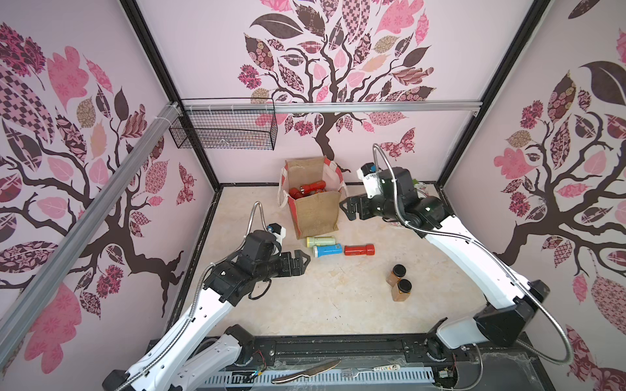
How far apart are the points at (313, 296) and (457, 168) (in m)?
0.919
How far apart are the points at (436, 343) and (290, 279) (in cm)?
51.6
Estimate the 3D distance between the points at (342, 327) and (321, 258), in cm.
26.2
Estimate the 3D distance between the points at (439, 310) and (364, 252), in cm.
33.0
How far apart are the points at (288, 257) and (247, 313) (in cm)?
36.0
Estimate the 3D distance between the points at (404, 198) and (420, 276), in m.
0.530
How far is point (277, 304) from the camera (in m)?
0.864
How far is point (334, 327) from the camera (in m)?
0.804
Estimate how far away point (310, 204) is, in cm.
88.2
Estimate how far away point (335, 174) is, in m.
1.003
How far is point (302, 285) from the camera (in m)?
0.901
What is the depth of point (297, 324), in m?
0.812
